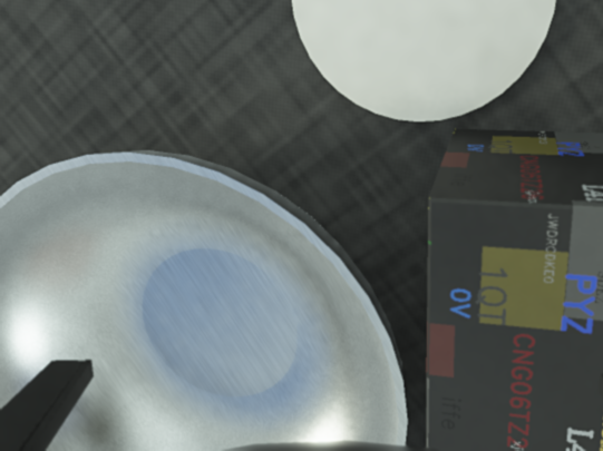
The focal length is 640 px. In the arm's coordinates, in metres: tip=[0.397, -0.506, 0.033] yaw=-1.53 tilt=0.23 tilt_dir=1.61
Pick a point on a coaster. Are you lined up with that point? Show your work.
Coaster: at (424, 7)
Spot straight below the gripper: (426, 184)
Error right in the picture ~ -0.003 m
Error up in the picture ~ 0.063 m
Picture right, in the arm's axes = (cos(yaw), sin(yaw)) = (cos(-1.53), sin(-1.53)) = (0.041, -0.999)
Picture up, in the arm's axes = (-sin(yaw), cos(yaw)) = (0.999, 0.041)
Move = error right * picture right + error up * picture up = -0.003 * (0.041, -0.999) + 0.063 * (0.999, 0.041) = (0.063, 0.006) m
Goal = tip + move = (0.397, -0.506) + (0.063, 0.006) = (0.460, -0.500) m
Distance to move = sqrt(0.063**2 + 0.006**2) = 0.063 m
Lined up (within 0.02 m)? 0.063 >= 0.02, so no
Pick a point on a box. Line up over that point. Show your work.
Box: at (566, 286)
Spot straight below the gripper: (426, 184)
Error right in the picture ~ 0.044 m
Error up in the picture ~ 0.003 m
Picture right, in the arm's axes = (cos(yaw), sin(yaw)) = (cos(-1.53), sin(-1.53)) = (0.041, -0.999)
Picture up, in the arm's axes = (-sin(yaw), cos(yaw)) = (0.999, 0.041)
Move = error right * picture right + error up * picture up = 0.044 * (0.041, -0.999) + 0.003 * (0.999, 0.041) = (0.005, -0.044) m
Goal = tip + move = (0.397, -0.506) + (0.005, -0.044) = (0.402, -0.550) m
Distance to move = sqrt(0.005**2 + (-0.044)**2) = 0.044 m
Lined up before the move (within 0.02 m)? 0.044 >= 0.02, so no
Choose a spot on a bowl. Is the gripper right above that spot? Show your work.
Bowl: at (191, 310)
Spot straight below the gripper: (426, 184)
Error right in the picture ~ -0.096 m
Error up in the picture ~ -0.066 m
Picture right, in the arm's axes = (cos(yaw), sin(yaw)) = (cos(-1.53), sin(-1.53)) = (0.041, -0.999)
Picture up, in the arm's axes = (-sin(yaw), cos(yaw)) = (0.999, 0.041)
Move = error right * picture right + error up * picture up = -0.096 * (0.041, -0.999) + (-0.066) * (0.999, 0.041) = (-0.070, 0.093) m
Goal = tip + move = (0.397, -0.506) + (-0.070, 0.093) = (0.327, -0.413) m
Distance to move = sqrt((-0.070)**2 + 0.093**2) = 0.116 m
Lined up (within 0.02 m)? 0.116 >= 0.02, so no
